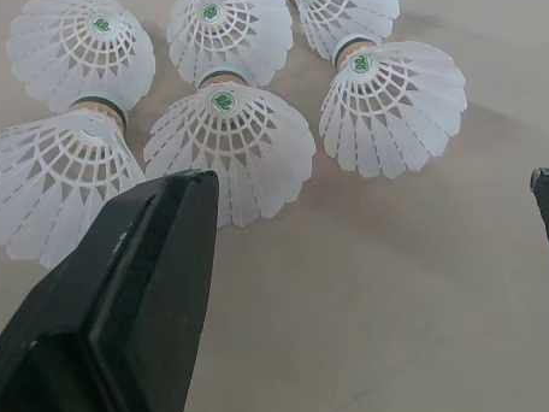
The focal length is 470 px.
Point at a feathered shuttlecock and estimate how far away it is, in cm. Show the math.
Position in the image: (234, 129)
Endpoints: (171, 107), (297, 194)
Size in pixels = √((297 − 171)² + (194 − 107)²) = 153 px
Physical size ≈ 6.0 cm
Depth = focal length × physical size ÷ size in pixels = 470 × 6.0 ÷ 153 = 18.4 cm
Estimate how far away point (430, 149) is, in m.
0.198
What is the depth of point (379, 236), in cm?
17.9
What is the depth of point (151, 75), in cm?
24.3
